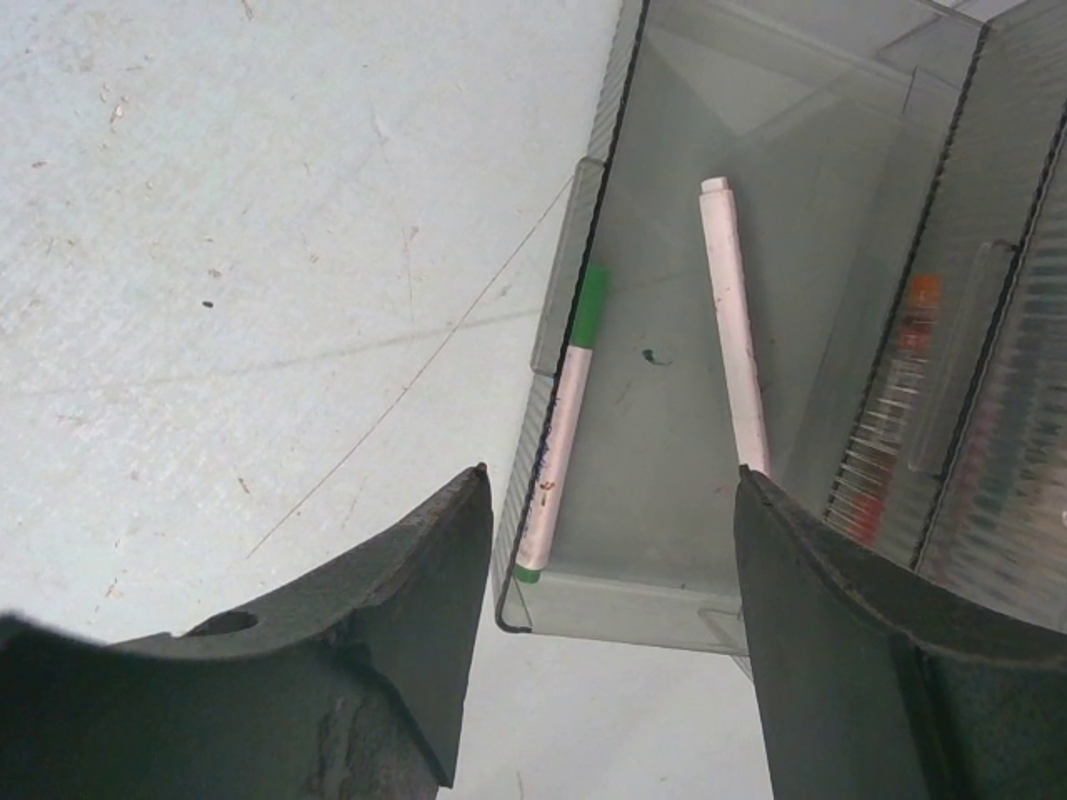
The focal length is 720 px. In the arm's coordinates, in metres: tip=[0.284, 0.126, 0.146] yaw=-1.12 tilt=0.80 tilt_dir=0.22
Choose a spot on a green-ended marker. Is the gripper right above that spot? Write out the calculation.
Green-ended marker: at (542, 512)
Where the gripper would land: (542, 413)
Gap right in the picture ≈ 0.001 m
Gap up in the picture ≈ -0.039 m
Picture right, in the arm's axes = (cos(yaw), sin(yaw)) = (cos(-1.12), sin(-1.12)) = (0.436, -0.900)
Picture up, in the arm's axes = (-sin(yaw), cos(yaw)) = (0.900, 0.436)
Move = gap right * picture right + gap up * picture up = 0.001 * (0.436, -0.900) + (-0.039) * (0.900, 0.436) = (-0.035, -0.018) m
Target = tip + move = (0.284, 0.126) + (-0.035, -0.018) = (0.249, 0.108) m
Length of the move = sqrt((-0.035)^2 + (-0.018)^2) = 0.039 m
Lined up (within 0.02 m)? 0.039 >= 0.02, so no
